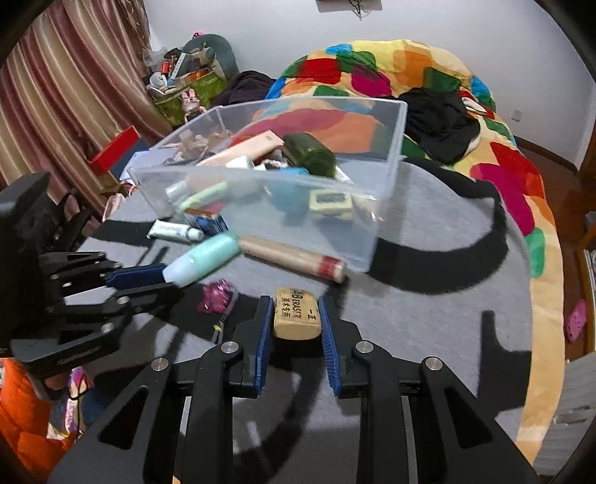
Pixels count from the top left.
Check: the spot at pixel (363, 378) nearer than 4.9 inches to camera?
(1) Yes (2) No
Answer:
(1) Yes
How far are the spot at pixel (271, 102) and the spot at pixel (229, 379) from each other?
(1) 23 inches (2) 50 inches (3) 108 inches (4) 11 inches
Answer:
(4) 11 inches
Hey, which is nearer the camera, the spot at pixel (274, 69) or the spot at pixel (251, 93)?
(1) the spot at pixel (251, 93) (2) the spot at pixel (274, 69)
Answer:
(1) the spot at pixel (251, 93)
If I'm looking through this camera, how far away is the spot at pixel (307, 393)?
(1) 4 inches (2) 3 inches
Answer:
(1) 4 inches
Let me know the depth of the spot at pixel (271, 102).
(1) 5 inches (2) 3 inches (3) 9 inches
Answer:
(3) 9 inches
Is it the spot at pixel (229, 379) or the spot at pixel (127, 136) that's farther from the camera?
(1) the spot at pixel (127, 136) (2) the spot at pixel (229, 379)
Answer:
(1) the spot at pixel (127, 136)
